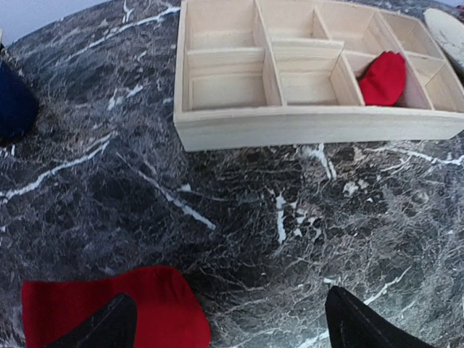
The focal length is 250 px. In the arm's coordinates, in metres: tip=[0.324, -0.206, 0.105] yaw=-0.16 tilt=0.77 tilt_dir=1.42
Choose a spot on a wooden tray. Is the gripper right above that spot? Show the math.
Wooden tray: at (279, 87)
Spot straight below the gripper: (230, 284)
Offset right in the image ≈ 0.038 m
Offset up in the image ≈ 0.139 m
Image right, in the arm's axes = (cos(yaw), sin(yaw)) = (cos(-0.16), sin(-0.16)) = (0.987, -0.159)
Image up, in the arm's axes = (-sin(yaw), cos(yaw)) = (0.159, 0.987)
Move = offset right * image right + offset up * image up = 0.038 * (0.987, -0.159) + 0.139 * (0.159, 0.987) = (0.060, 0.131) m
Target = tip + move = (0.324, -0.206) + (0.060, 0.131) = (0.384, -0.075) m
Length of the move = sqrt(0.060^2 + 0.131^2) = 0.144 m
Lined up (within 0.02 m)? 0.144 >= 0.02, so no
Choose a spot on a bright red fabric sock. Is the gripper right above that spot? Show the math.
Bright red fabric sock: at (382, 85)
Spot straight below the gripper: (230, 284)
Offset right in the image ≈ 0.150 m
Offset up in the image ≈ 0.166 m
Image right, in the arm's axes = (cos(yaw), sin(yaw)) = (cos(-0.16), sin(-0.16)) = (0.987, -0.159)
Image up, in the arm's axes = (-sin(yaw), cos(yaw)) = (0.159, 0.987)
Move = offset right * image right + offset up * image up = 0.150 * (0.987, -0.159) + 0.166 * (0.159, 0.987) = (0.174, 0.140) m
Target = tip + move = (0.324, -0.206) + (0.174, 0.140) = (0.498, -0.066) m
Length of the move = sqrt(0.174^2 + 0.140^2) = 0.223 m
Lined up (within 0.02 m)? 0.223 >= 0.02, so no
